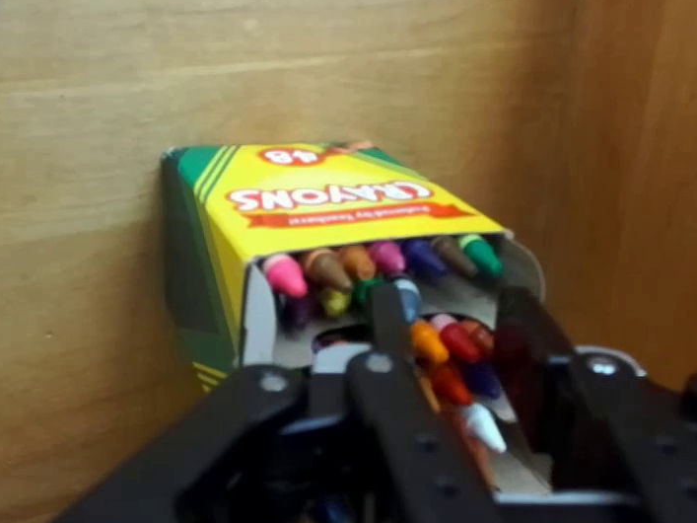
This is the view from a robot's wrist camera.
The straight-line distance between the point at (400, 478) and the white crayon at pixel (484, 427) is 3.7 inches.
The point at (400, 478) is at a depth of 3.6 inches.
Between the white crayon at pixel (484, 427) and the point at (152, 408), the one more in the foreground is the white crayon at pixel (484, 427).
